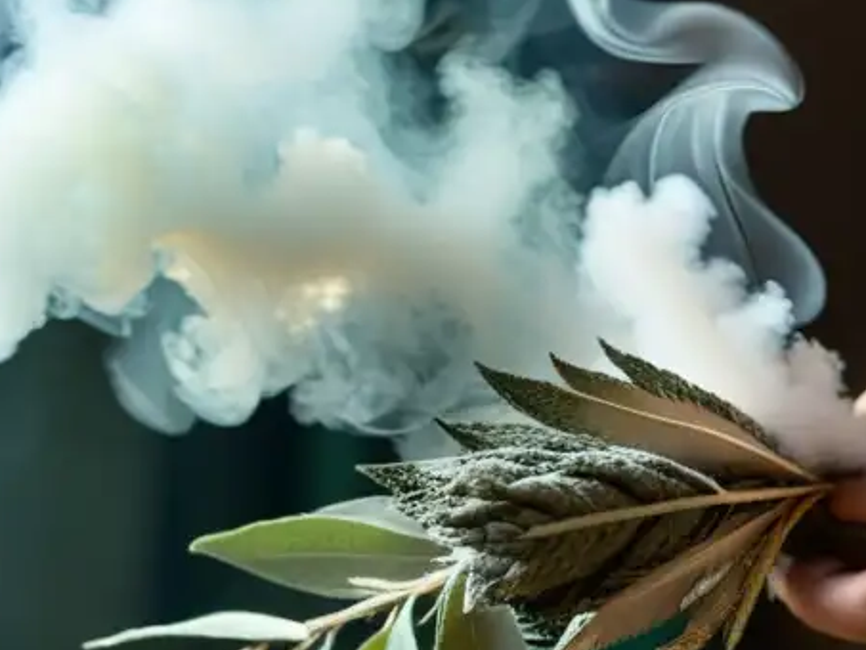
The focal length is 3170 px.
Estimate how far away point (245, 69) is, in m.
1.01
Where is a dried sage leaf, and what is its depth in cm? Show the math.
Location: (541, 505)
Opposite edges: (364, 471), (748, 498)
Apparent size = sqrt((748 - 364)**2 + (498 - 471)**2) = 385 px
Real size ~ 11.0 cm
Distance from the camera = focal length * real size / apparent size = 3170 * 11.0 / 385 = 90.6 cm
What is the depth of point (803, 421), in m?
0.99
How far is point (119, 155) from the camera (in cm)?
97.1
